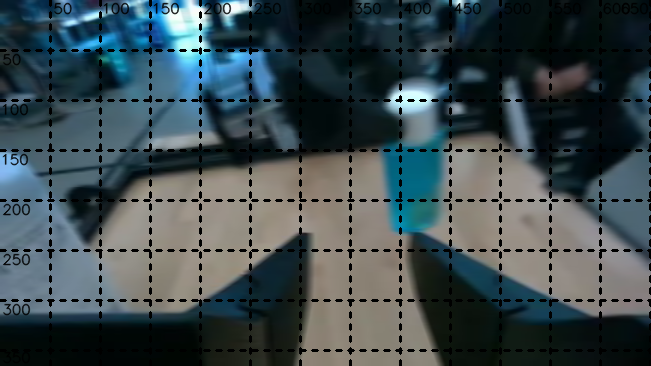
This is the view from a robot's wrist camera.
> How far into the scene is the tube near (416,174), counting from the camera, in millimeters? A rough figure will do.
176
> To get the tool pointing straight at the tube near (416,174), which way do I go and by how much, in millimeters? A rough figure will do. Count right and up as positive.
(+37, +1)
